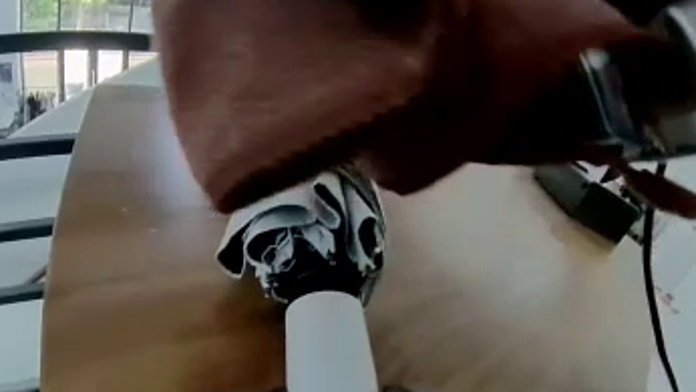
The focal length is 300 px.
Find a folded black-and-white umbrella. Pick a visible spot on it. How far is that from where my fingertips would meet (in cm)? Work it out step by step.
Where the fingertips would meet: at (358, 377), depth ~ 11.0 cm
Folded black-and-white umbrella: at (306, 252), depth ~ 10.3 cm
Ahead = object depth - fingertip depth = 10.3 - 11.0 = -0.7 cm
Right of the fingertips ~ -1.9 cm
Down from the fingertips ~ -4.9 cm
Straight-line distance = sqrt(ahead**2 + right**2 + down**2) = sqrt((-0.7)**2 + (-1.9)**2 + (-4.9)**2) = 5.3 cm
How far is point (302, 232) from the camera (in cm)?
10.3
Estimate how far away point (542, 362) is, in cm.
17.5
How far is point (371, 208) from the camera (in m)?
0.11
